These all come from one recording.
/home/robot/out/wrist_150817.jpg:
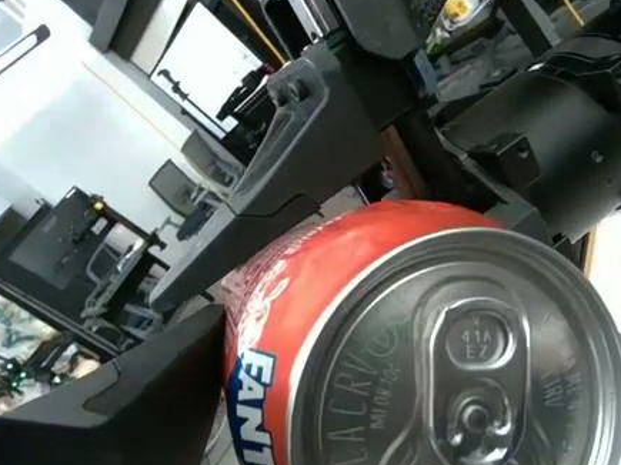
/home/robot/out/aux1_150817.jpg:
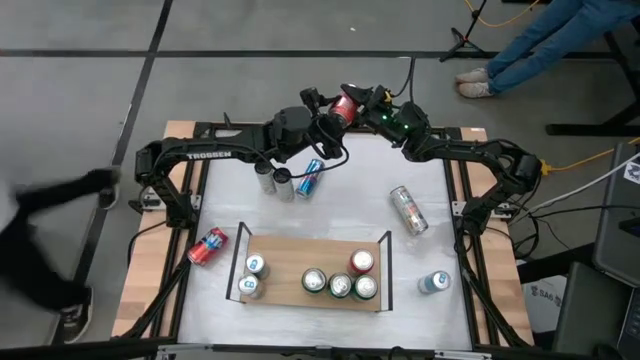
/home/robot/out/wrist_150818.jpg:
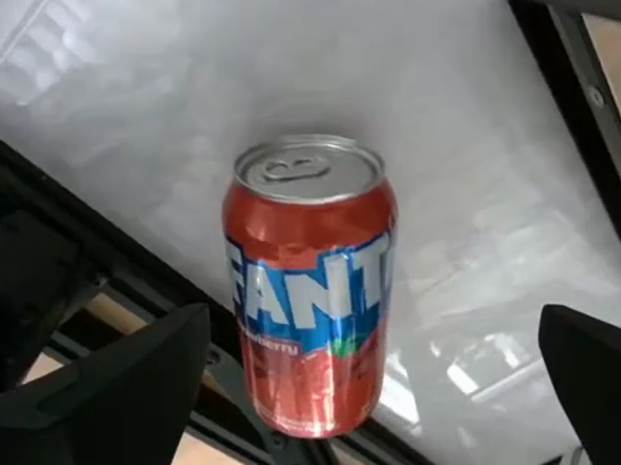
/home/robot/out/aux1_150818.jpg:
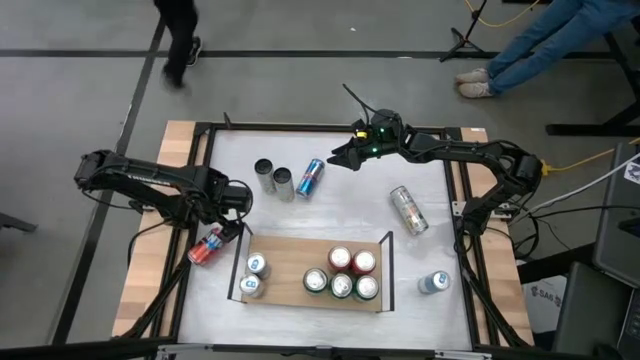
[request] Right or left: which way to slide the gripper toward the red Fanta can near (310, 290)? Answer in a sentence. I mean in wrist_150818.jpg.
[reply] Aligning the TCP with the red Fanta can near (310, 290) requires a shift to the left.
